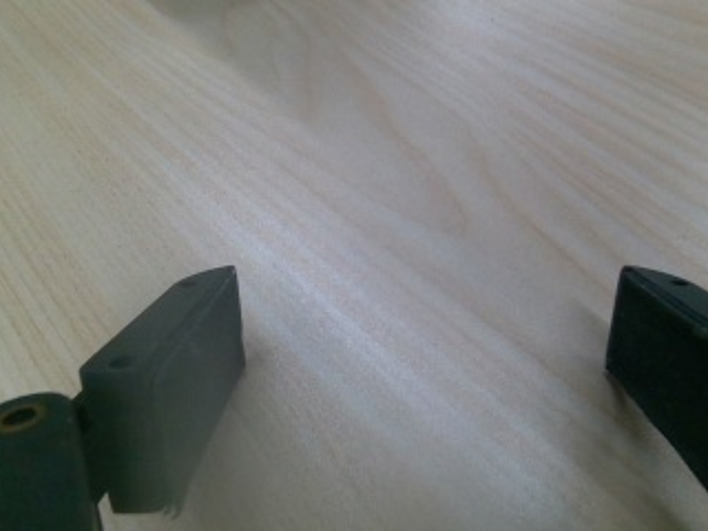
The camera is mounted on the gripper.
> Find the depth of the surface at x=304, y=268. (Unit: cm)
11.4 cm
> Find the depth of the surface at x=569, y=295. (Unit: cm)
10.7 cm
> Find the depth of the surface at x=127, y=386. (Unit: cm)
6.1 cm
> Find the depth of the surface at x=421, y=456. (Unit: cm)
9.2 cm
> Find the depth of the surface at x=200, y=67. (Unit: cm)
15.2 cm
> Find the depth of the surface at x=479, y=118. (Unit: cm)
13.5 cm
